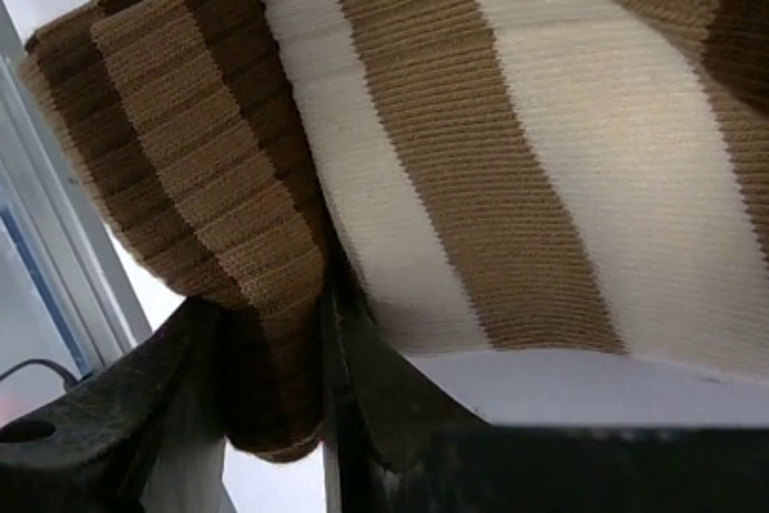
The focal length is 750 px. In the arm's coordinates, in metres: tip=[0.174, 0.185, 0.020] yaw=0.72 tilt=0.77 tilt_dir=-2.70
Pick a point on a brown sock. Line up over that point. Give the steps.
Brown sock: pixel (536, 71)
Spot straight below the gripper: (301, 272)
Gap right in the picture ~ 0.041 m
Gap up in the picture ~ 0.064 m
Picture right, in the arm's axes = (cos(yaw), sin(yaw)) = (cos(0.72), sin(0.72)) = (0.752, 0.659)
Picture up, in the arm's axes = (-sin(yaw), cos(yaw)) = (-0.659, 0.752)
Move = gap right * picture right + gap up * picture up = 0.041 * (0.752, 0.659) + 0.064 * (-0.659, 0.752) = (-0.011, 0.075) m
Target = tip + move = (0.174, 0.185) + (-0.011, 0.075) = (0.163, 0.260) m
Length of the move = sqrt((-0.011)**2 + 0.075**2) = 0.076 m
Lined up before the move (within 0.02 m)? 0.076 >= 0.02, so no
